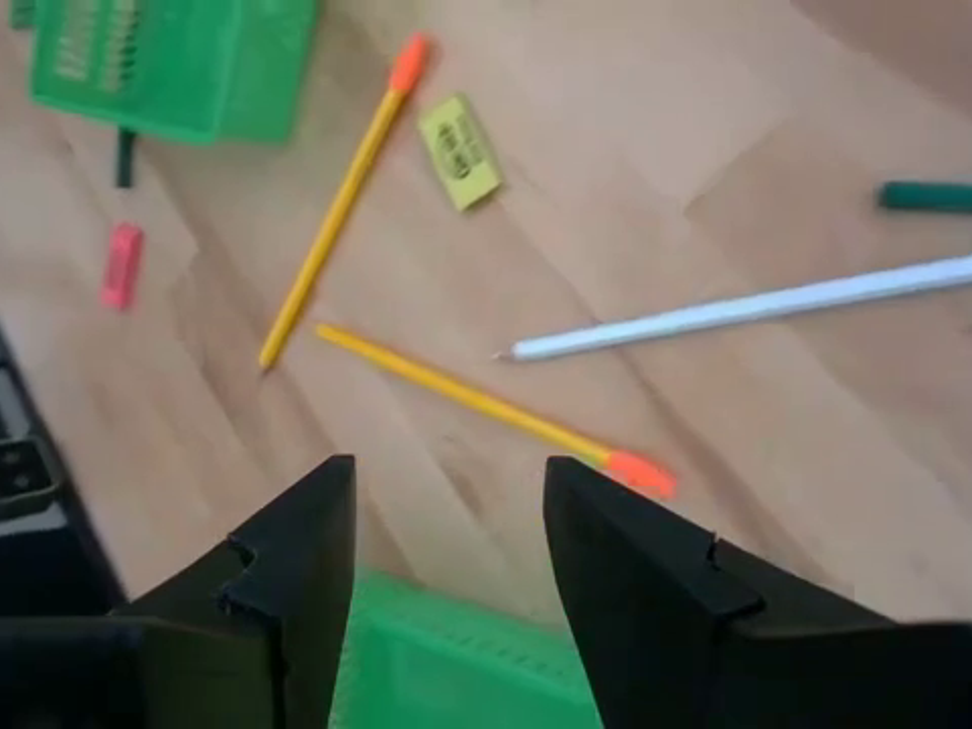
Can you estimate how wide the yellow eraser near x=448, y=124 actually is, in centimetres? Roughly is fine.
around 2cm
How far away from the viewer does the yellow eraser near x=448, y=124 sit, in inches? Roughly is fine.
around 11in
